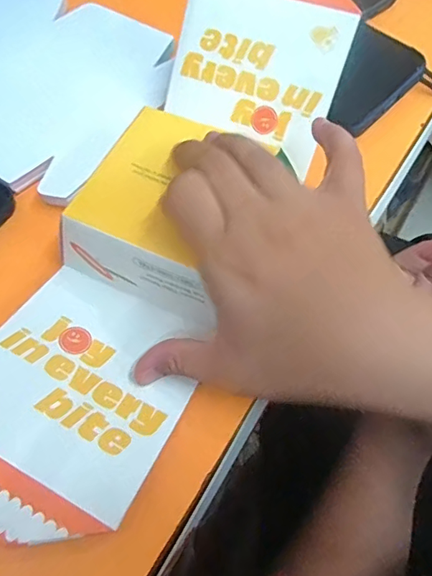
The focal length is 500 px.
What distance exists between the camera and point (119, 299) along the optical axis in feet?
0.947

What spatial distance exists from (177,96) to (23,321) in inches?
6.92

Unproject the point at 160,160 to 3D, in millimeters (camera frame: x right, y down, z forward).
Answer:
(-31, -72, 277)

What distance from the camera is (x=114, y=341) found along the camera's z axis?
0.901 ft

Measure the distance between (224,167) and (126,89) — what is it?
0.183 metres

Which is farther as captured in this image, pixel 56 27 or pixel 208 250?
pixel 56 27

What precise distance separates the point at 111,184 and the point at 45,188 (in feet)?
0.222

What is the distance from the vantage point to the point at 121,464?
23.6 cm

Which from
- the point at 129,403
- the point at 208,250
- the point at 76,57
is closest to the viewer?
the point at 208,250

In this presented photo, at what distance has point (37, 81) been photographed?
1.251ft

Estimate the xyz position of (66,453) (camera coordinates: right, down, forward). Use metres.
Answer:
(-0.070, 0.077, 0.231)

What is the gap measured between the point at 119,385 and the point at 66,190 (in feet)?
0.447

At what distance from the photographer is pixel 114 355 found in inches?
10.62

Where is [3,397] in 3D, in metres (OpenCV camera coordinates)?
(-0.103, 0.053, 0.240)

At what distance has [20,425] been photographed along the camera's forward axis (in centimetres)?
23.4

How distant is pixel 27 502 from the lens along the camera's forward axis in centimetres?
21.8

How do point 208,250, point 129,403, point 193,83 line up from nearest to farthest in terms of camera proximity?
point 208,250, point 129,403, point 193,83

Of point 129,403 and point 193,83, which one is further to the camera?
point 193,83

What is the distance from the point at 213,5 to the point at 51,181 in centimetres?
15.1

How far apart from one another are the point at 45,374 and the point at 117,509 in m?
0.075

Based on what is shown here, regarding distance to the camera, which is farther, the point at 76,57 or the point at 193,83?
the point at 76,57

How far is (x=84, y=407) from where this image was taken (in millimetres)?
247

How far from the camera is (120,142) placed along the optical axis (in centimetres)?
28.7
